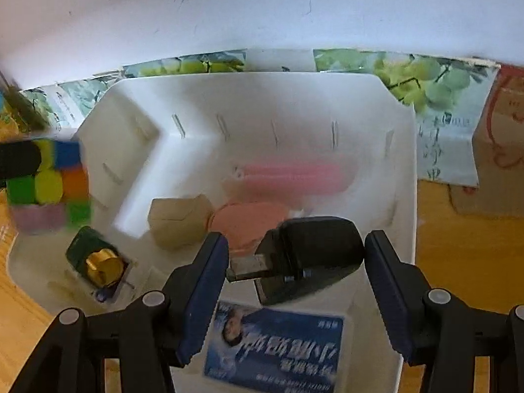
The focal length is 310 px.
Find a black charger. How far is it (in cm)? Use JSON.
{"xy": [313, 260], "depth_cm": 10.9}
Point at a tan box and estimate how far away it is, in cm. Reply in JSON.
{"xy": [179, 220], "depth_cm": 24.5}
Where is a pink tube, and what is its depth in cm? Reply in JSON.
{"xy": [293, 178], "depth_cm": 26.2}
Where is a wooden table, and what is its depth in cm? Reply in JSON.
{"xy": [516, 280], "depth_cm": 19.0}
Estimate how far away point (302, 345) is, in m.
0.146
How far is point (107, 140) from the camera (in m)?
0.291
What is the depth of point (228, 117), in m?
0.303
